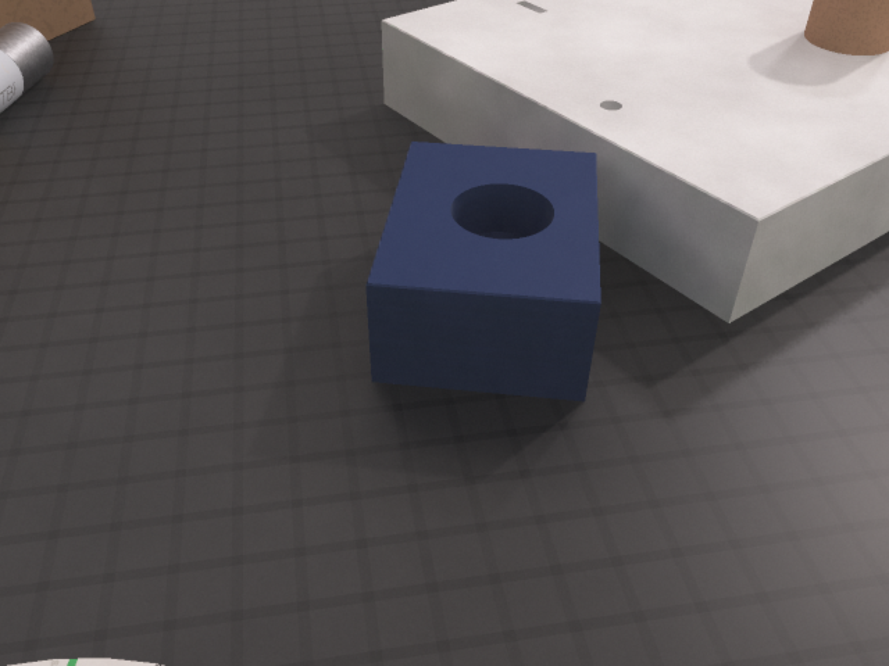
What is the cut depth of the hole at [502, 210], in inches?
0.7 inches.
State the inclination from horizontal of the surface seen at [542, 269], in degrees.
0°.
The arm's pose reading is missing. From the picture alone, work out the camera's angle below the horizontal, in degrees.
40°.
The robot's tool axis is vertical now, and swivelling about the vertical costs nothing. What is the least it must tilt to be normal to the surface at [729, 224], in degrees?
90°.
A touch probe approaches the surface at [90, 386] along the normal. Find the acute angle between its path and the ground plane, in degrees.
90°.
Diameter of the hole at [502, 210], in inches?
1.2 inches.
